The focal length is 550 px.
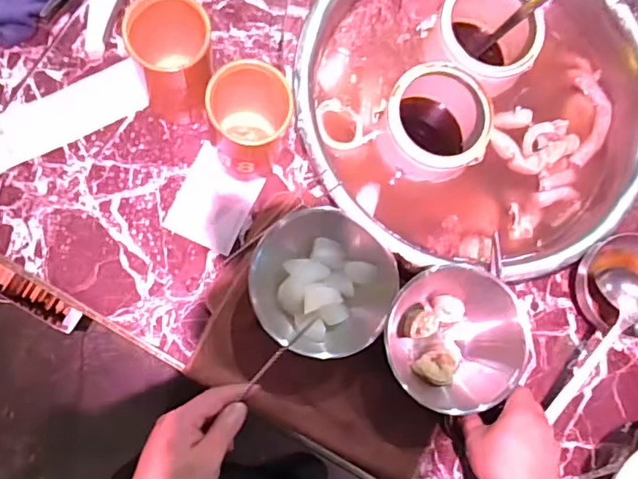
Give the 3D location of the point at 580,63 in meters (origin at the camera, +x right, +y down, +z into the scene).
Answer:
(0.340, -0.226, 0.772)

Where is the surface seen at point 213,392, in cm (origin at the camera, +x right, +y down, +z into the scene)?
(-9.7, 14.1, 48.3)

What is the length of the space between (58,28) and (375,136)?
0.382m

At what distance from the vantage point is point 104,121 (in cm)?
60.8

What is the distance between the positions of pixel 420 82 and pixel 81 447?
1.103m

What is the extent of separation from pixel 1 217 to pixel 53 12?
9.28 inches

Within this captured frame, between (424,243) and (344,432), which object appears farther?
(424,243)

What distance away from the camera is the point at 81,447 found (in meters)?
1.233

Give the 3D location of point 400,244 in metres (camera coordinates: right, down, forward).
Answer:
(0.089, 0.009, 0.618)

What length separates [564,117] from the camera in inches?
29.00

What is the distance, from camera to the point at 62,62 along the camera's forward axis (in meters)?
0.616

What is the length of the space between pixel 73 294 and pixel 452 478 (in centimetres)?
45.8

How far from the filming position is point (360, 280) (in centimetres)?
58.4

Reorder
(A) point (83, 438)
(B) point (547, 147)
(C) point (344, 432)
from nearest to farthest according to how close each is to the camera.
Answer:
1. (C) point (344, 432)
2. (B) point (547, 147)
3. (A) point (83, 438)

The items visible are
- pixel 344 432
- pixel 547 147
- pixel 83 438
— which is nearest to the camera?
pixel 344 432

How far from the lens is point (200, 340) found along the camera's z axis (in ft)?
1.886

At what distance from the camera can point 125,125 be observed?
2.004 ft

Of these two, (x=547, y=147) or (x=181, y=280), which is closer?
(x=181, y=280)

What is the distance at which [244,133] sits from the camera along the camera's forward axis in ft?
1.978

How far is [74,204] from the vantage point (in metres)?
0.586

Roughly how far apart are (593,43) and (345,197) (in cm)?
40.4

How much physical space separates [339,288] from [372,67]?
29.9 cm

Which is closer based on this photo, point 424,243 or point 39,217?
point 39,217
